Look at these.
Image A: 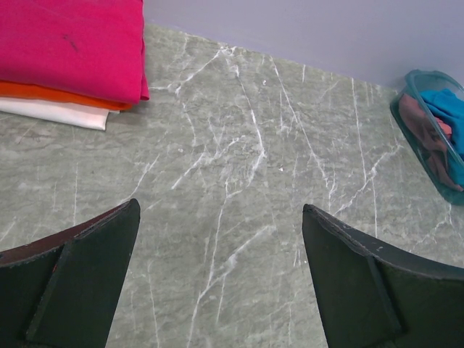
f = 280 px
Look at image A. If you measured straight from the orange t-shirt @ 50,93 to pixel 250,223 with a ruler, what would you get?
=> 32 cm.
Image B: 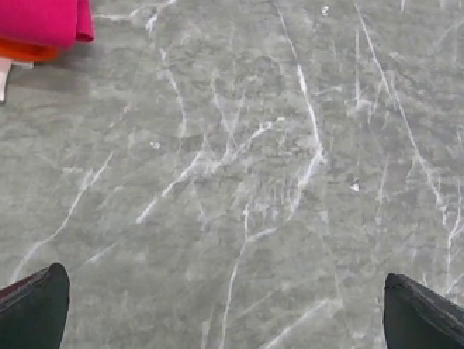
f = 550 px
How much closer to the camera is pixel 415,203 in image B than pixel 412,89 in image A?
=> 15 cm.
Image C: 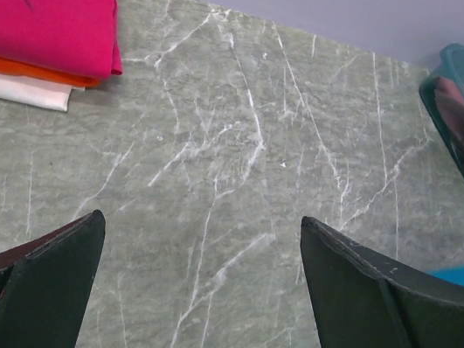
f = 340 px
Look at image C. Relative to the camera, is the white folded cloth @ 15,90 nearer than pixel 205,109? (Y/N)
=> Y.
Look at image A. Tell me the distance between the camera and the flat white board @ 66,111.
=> 38 cm.
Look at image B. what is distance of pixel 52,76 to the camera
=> 42 cm.
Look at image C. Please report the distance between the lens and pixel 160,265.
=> 36 cm.
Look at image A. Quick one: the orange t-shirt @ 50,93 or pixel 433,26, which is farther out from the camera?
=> Pixel 433,26.
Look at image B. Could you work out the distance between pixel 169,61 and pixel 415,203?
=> 25 cm.
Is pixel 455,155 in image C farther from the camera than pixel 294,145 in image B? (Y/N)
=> Y.
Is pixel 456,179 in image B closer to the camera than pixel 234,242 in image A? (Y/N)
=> N.
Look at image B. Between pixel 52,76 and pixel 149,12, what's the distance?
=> 11 cm.
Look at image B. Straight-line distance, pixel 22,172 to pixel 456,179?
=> 39 cm.
